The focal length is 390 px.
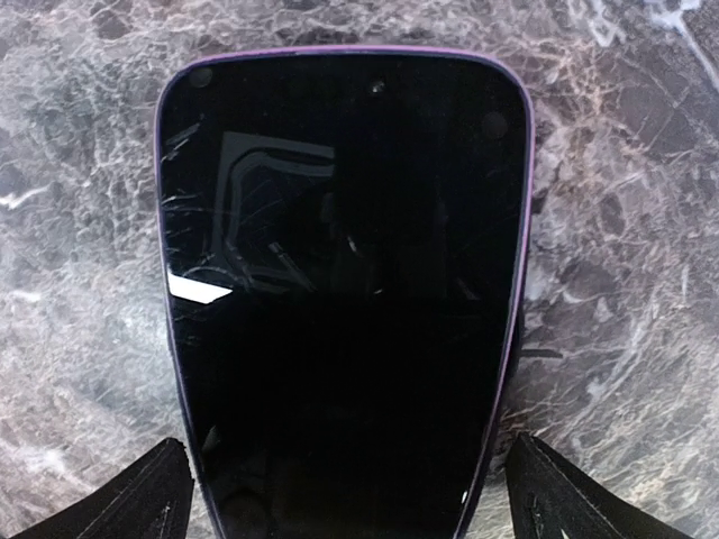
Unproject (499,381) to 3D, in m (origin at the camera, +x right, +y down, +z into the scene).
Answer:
(0.032, 0.023, 0.075)

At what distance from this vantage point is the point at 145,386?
10.0 centimetres

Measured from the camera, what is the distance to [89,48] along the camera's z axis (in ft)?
0.26

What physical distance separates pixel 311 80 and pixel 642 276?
9.3cm

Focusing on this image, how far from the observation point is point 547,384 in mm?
89

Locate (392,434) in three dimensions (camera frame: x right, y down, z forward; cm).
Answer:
(1.0, 3.6, 8.0)

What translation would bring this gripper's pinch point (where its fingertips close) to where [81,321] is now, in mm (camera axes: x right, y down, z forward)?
(-82, -36, 4)

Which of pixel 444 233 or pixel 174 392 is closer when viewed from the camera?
pixel 444 233

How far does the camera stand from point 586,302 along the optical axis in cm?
8.4

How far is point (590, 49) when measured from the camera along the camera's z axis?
0.07 meters

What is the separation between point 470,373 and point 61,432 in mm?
145

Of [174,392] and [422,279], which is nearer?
[422,279]

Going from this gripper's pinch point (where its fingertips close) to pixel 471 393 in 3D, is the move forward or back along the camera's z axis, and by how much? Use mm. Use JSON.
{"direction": "back", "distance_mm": 18}

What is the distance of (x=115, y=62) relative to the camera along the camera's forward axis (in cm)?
8.1

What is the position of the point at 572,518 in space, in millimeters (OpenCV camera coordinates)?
(48, 54, 62)

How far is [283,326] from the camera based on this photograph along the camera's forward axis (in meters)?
0.07

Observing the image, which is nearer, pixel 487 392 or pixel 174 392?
pixel 487 392

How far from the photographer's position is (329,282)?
0.235 ft

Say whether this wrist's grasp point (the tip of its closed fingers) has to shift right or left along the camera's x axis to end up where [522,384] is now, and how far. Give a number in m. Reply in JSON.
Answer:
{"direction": "right", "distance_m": 0.045}

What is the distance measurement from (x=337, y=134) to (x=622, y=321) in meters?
0.09

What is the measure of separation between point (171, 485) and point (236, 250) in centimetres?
6.6

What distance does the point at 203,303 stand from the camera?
0.246ft

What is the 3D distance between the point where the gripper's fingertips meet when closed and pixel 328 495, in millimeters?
10

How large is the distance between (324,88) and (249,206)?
0.083ft

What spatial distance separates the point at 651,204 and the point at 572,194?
0.083 feet
